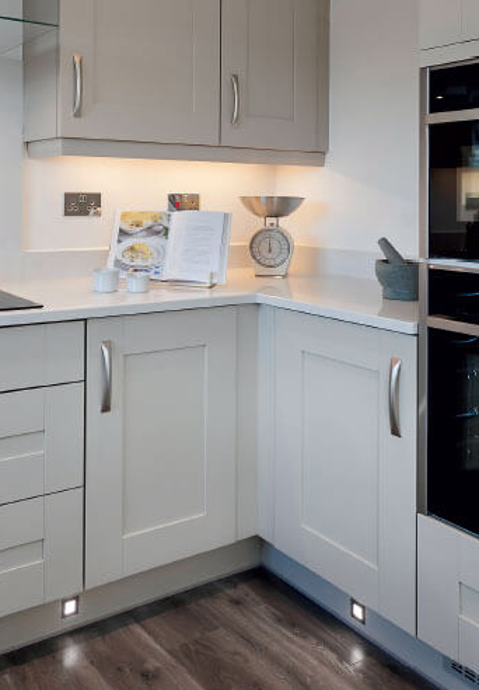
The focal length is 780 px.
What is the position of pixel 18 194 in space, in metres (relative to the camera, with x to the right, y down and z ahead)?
(-0.72, -0.49, 2.53)

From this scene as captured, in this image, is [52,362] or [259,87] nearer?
[52,362]

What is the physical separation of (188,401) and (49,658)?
30.2 inches

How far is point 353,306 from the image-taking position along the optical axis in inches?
83.2

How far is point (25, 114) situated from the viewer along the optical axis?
8.15ft

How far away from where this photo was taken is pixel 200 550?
2.42m

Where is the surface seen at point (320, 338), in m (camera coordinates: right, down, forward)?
(0.22, -0.02, 2.16)

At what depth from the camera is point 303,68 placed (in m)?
2.75

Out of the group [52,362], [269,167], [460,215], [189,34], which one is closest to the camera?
[460,215]

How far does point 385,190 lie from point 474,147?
1.00 meters

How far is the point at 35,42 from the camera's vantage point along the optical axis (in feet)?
7.77

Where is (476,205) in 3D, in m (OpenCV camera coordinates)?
(0.52, -0.30, 1.66)

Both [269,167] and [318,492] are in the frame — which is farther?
[269,167]

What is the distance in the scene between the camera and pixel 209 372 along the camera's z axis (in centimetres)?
234

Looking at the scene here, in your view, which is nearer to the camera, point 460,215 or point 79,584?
point 460,215

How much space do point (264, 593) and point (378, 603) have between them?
0.52 metres

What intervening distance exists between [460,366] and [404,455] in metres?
0.29

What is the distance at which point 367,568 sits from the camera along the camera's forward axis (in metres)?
2.10

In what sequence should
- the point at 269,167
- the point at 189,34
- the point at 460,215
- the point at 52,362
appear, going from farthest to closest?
1. the point at 269,167
2. the point at 189,34
3. the point at 52,362
4. the point at 460,215

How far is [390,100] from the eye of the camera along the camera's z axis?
258cm

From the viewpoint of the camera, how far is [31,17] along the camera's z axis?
2413 millimetres

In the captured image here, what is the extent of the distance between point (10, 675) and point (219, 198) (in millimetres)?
1739

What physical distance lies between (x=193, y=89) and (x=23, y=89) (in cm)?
55
